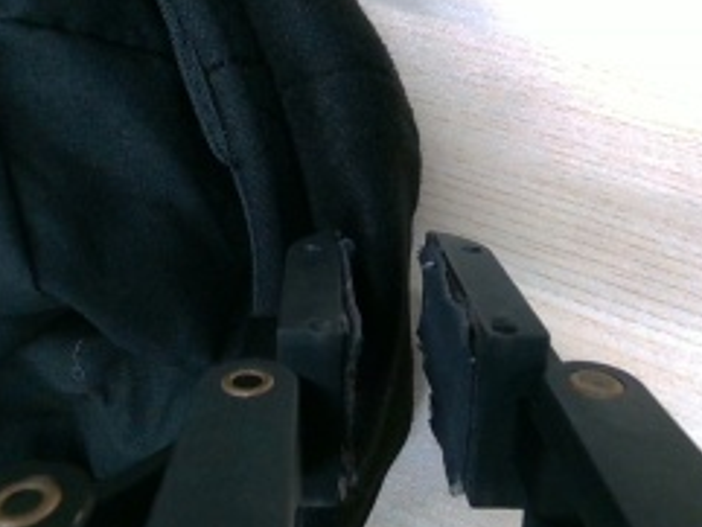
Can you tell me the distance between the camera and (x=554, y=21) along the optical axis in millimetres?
139

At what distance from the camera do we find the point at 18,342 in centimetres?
12.8

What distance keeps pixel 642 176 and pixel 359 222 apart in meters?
0.08

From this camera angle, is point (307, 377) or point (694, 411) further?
point (694, 411)

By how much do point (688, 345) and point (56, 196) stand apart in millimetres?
131

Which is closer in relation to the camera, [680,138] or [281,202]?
[281,202]

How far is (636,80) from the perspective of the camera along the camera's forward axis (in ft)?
0.45

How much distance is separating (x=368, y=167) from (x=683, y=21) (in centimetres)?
8.1

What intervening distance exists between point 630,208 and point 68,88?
11.6cm

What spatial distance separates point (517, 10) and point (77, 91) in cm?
9.5

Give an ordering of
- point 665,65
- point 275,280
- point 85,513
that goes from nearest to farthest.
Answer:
point 85,513 < point 275,280 < point 665,65

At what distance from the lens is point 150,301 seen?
10.8 cm

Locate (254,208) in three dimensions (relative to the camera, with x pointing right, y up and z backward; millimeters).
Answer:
(-17, 10, -108)

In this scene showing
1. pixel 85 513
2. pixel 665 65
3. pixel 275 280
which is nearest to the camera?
pixel 85 513

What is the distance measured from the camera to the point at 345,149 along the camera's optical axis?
108 millimetres

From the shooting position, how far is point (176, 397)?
0.402 feet

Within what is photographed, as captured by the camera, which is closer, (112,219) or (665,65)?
(112,219)

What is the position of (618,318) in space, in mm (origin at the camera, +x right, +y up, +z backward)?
(60, -12, -145)

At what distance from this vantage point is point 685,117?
0.442 ft

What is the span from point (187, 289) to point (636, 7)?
10.9cm

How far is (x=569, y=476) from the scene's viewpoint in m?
0.07

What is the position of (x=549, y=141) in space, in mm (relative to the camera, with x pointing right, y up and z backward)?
(44, 28, -143)

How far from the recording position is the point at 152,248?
0.11m
